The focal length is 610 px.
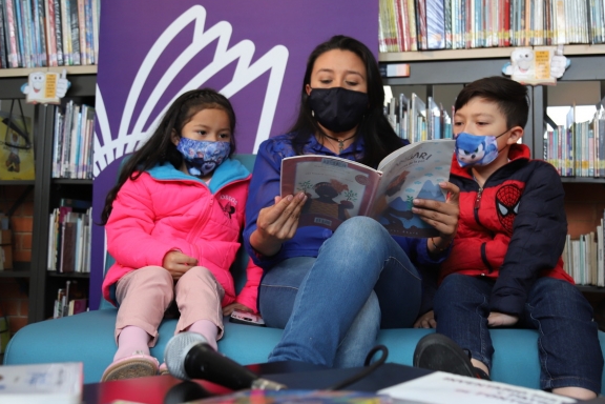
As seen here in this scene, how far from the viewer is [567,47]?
204 centimetres

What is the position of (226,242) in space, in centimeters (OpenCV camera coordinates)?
(-21, 11, 168)

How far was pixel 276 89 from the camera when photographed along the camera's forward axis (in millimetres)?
2193

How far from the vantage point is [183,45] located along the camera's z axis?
231 cm

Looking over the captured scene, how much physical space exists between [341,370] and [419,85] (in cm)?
184

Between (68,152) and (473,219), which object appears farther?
(68,152)

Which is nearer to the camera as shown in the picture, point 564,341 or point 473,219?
point 564,341

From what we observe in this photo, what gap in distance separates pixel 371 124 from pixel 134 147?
3.54 feet

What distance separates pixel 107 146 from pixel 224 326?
4.09 ft

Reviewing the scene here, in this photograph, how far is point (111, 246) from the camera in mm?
1620

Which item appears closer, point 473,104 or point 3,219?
point 473,104

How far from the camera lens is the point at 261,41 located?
2.23m

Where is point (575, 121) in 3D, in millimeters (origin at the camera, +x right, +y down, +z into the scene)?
(1110, -327, 2389)

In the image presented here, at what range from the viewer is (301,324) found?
1021 mm

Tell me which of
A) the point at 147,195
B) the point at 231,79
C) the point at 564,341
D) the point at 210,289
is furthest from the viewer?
the point at 231,79

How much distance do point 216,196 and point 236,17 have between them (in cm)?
88

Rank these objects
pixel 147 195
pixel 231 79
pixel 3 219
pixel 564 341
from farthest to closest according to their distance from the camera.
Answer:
pixel 3 219, pixel 231 79, pixel 147 195, pixel 564 341

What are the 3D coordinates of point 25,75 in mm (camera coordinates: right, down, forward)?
(-1151, -530, 2615)

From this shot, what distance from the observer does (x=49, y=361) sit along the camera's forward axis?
1299 millimetres

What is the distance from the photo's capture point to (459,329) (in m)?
1.23

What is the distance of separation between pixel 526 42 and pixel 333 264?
55.3 inches

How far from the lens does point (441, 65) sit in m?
2.18

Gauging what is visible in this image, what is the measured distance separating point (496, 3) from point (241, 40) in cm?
94
